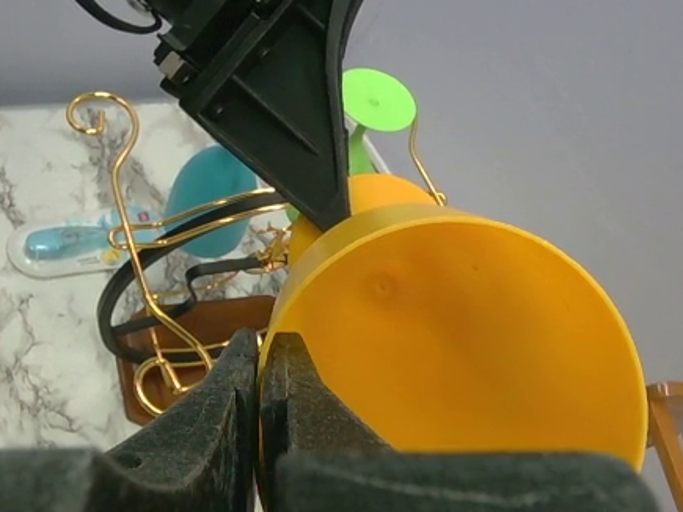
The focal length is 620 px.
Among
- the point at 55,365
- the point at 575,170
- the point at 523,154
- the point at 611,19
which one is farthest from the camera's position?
the point at 523,154

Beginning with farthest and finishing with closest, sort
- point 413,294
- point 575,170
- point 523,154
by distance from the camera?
point 523,154 → point 575,170 → point 413,294

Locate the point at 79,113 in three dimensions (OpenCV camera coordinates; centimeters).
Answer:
(-32.6, -17.7, 74.7)

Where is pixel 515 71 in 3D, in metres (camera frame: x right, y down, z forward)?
(0.200, -0.213, 0.732)

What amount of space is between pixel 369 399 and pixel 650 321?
1.837ft

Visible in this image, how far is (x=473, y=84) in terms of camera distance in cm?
78.5

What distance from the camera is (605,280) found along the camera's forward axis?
68.9 cm

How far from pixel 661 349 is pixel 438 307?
0.558 meters

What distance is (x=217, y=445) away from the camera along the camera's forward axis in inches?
3.13

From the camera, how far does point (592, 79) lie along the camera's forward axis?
660 mm

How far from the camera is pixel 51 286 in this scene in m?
0.611

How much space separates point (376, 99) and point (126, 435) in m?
0.385

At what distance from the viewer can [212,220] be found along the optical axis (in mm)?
403

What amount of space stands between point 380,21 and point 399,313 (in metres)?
0.786

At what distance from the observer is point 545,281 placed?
155 mm

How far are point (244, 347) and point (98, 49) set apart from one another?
728 millimetres

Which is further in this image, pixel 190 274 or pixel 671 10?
pixel 671 10

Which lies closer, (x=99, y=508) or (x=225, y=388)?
(x=99, y=508)

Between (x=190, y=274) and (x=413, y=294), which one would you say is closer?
(x=413, y=294)

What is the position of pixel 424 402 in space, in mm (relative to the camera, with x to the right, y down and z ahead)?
(25, 44, 187)

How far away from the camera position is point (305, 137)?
10.23 inches

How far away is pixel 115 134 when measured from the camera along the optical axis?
0.750 m

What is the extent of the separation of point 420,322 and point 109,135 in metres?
0.656
